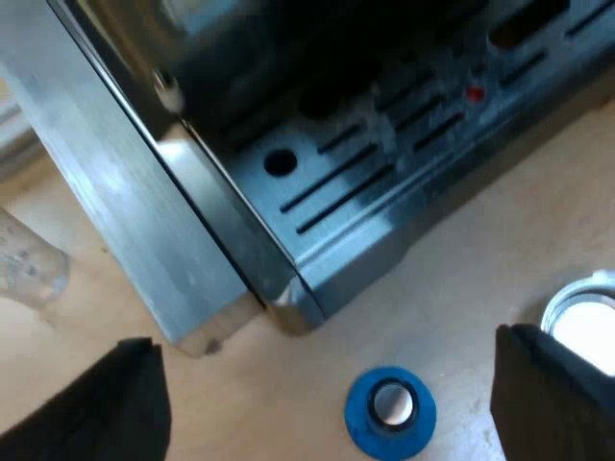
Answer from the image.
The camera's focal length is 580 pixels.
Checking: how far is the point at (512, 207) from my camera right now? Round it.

37 centimeters

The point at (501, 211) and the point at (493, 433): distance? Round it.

13 centimeters

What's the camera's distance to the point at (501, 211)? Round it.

37 centimeters

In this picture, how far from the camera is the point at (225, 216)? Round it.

33 centimeters

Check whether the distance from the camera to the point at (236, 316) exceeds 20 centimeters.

yes

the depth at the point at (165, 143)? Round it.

34 centimeters

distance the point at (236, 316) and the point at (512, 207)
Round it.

18 centimeters

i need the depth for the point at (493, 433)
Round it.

33 centimeters

